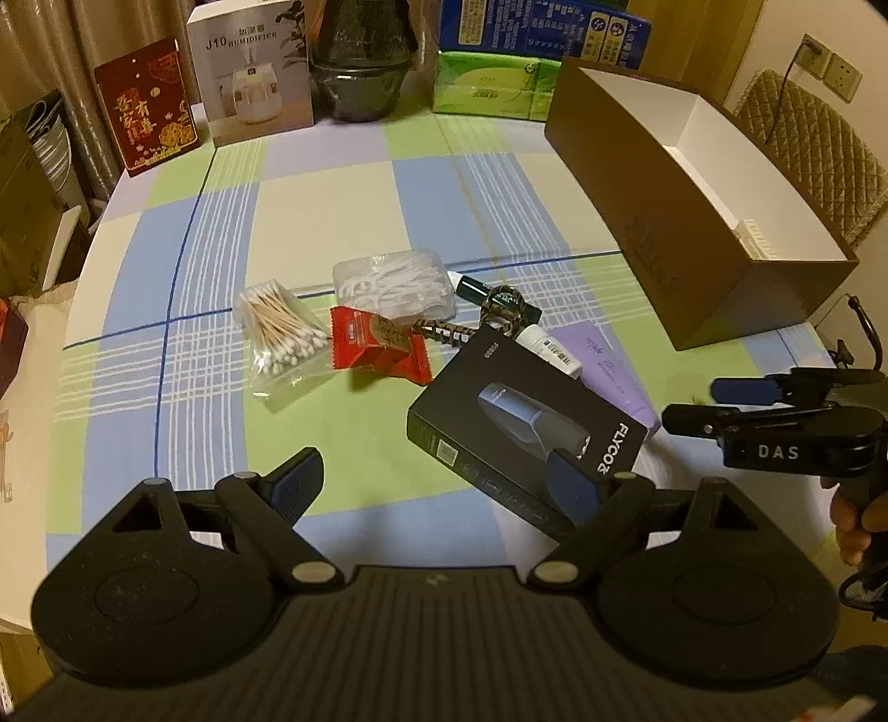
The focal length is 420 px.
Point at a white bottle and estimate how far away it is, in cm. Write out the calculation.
Pixel: (562, 359)
Edges: (522, 330), (581, 368)
Size in pixels = sqrt((581 - 522)^2 + (368 - 330)^2) = 70 px
True size: about 4.9 cm
Depth = focal length * true size / size in pixels = 420 * 4.9 / 70 = 29.4 cm
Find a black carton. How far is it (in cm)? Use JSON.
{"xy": [498, 410], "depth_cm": 22.8}
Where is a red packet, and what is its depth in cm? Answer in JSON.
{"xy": [143, 91], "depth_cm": 30.8}
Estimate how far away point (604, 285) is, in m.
0.348
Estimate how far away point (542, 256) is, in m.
0.359
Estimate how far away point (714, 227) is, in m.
0.243
